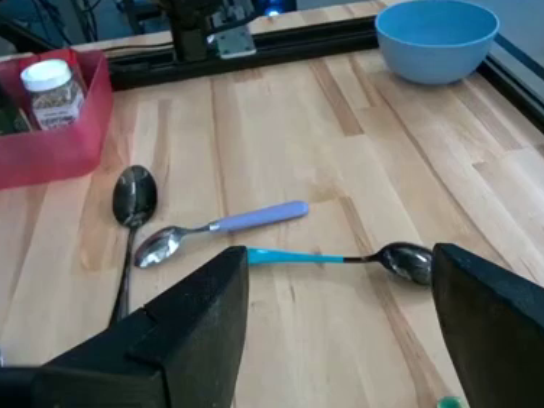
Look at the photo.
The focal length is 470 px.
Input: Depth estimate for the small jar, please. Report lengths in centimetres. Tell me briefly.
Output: It's about 46.7 centimeters away.
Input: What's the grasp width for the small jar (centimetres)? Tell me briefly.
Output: Around 5.0 centimeters across.
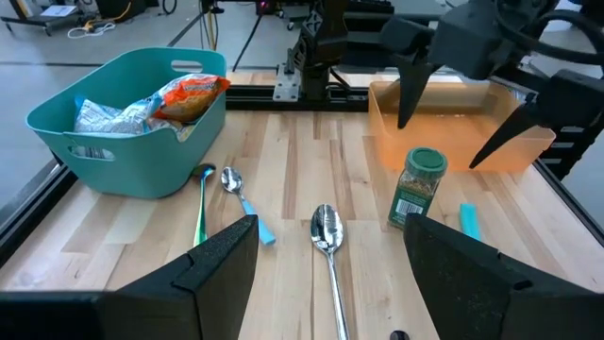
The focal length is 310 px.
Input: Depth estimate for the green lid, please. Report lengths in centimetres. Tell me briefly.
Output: It's about 33.4 centimeters away.
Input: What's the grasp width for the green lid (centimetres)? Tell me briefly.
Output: Around 4.1 centimeters across.
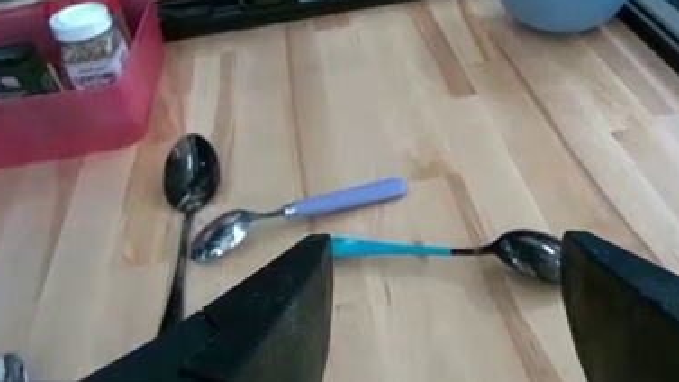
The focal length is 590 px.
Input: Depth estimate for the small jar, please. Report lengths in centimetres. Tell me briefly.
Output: It's about 46.7 centimeters away.
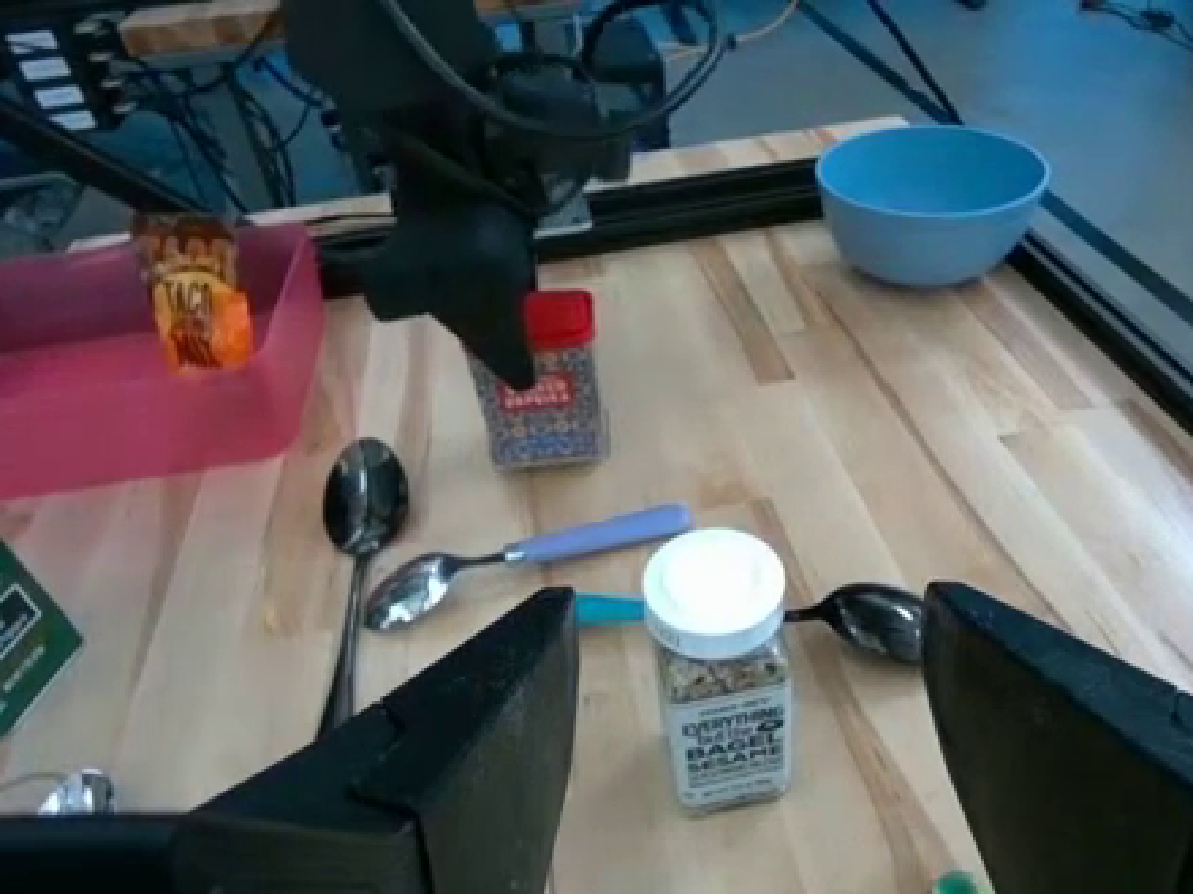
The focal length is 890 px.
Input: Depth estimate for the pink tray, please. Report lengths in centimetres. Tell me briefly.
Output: It's about 46.6 centimeters away.
